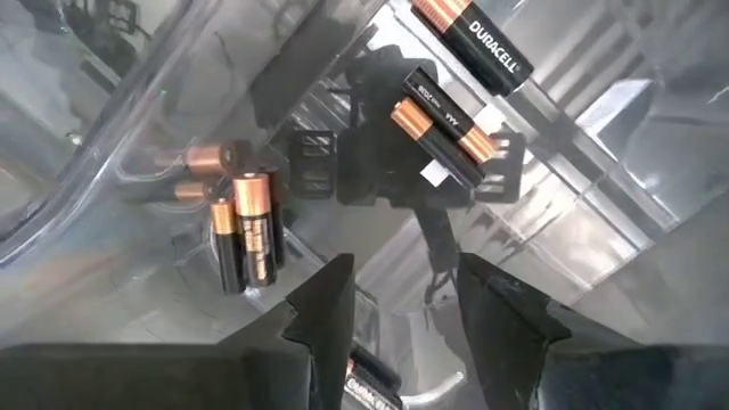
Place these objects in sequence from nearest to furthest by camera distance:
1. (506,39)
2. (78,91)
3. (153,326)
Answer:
(506,39), (78,91), (153,326)

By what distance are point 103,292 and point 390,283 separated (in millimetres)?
146

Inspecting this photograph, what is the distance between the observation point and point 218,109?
0.510 feet

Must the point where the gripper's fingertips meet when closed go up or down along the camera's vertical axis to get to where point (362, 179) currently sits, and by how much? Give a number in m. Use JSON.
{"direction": "up", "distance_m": 0.030}

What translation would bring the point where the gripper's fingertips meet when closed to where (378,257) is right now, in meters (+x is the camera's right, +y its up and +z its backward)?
(-0.005, -0.005, -0.060)

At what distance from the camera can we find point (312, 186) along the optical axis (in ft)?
0.53

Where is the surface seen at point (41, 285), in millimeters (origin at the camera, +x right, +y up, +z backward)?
(-167, -40, -188)

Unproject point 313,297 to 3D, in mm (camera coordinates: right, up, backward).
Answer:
(-11, -19, -76)

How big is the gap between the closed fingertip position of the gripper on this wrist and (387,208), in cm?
5.6

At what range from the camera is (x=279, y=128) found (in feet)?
0.51

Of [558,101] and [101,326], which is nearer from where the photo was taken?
[558,101]

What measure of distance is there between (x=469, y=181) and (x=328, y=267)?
8.5cm

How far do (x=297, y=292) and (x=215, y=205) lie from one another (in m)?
0.10

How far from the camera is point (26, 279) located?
18.7 centimetres

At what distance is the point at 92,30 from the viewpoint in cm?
15.0

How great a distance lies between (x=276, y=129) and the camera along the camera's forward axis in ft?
0.51

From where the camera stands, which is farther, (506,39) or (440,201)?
(440,201)

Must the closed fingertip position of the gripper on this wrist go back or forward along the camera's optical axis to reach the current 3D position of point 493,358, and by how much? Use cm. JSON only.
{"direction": "back", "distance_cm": 3.0}

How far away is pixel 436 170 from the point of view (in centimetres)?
15.5

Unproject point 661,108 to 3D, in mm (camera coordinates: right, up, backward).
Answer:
(115, 38, -144)

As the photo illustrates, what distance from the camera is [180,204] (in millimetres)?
170

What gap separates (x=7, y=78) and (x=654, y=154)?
273mm

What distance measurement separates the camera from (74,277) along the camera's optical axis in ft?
0.61

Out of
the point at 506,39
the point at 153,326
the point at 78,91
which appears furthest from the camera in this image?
the point at 153,326

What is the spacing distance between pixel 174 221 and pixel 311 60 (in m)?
0.10

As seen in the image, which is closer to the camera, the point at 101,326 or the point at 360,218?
the point at 360,218

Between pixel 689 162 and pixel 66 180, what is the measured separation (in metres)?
0.27
